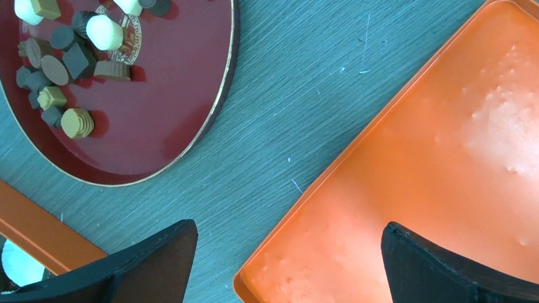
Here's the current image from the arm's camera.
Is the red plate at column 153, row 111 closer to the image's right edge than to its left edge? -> no
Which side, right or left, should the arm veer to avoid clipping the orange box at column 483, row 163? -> left
